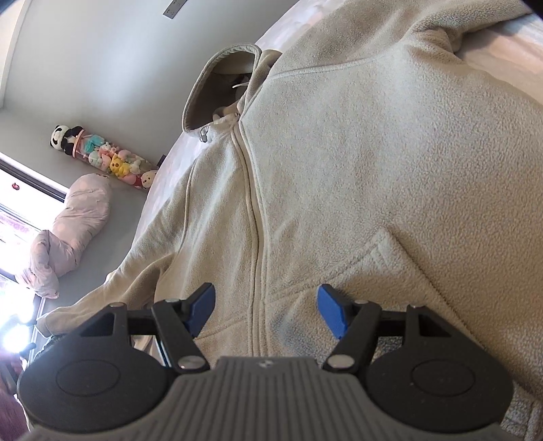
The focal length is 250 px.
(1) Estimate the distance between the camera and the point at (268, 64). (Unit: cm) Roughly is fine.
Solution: 35 centimeters.
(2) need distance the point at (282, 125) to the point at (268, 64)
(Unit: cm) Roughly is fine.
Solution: 17 centimeters.
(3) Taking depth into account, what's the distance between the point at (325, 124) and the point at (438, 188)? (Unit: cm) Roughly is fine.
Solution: 14 centimeters.
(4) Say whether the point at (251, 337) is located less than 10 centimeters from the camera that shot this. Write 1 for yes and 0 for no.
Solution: 0
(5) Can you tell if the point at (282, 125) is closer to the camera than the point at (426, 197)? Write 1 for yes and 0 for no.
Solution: 0
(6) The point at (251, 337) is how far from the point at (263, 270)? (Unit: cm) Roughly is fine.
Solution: 6 centimeters.
